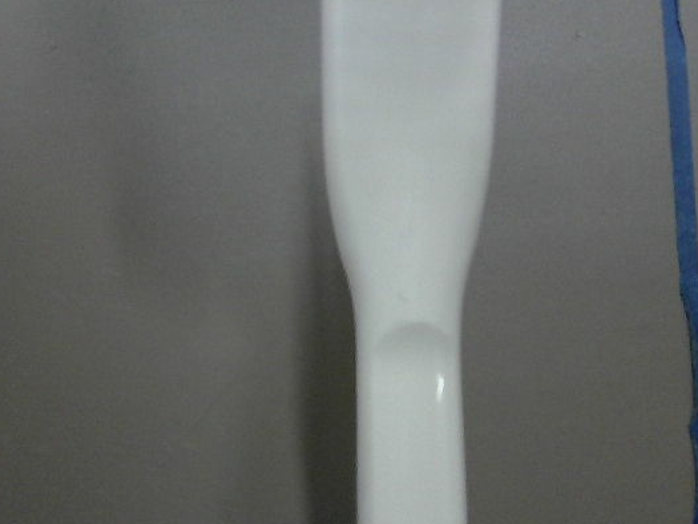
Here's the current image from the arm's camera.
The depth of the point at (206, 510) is 32 centimetres.
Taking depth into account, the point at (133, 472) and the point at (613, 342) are 26 centimetres apart.
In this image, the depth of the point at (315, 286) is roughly 32 centimetres.
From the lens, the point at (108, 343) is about 33 centimetres away.
